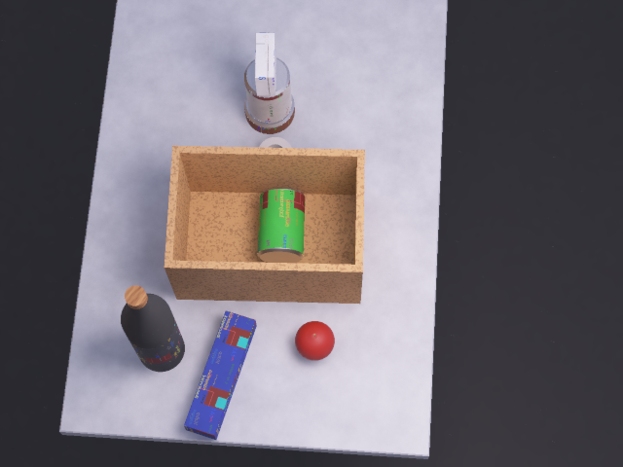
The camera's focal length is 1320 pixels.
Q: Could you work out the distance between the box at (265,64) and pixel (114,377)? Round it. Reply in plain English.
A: About 2 ft, straight-line.
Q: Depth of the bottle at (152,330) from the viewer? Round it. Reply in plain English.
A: About 6 ft.
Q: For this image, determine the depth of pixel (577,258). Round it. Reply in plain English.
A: Approximately 10 ft.
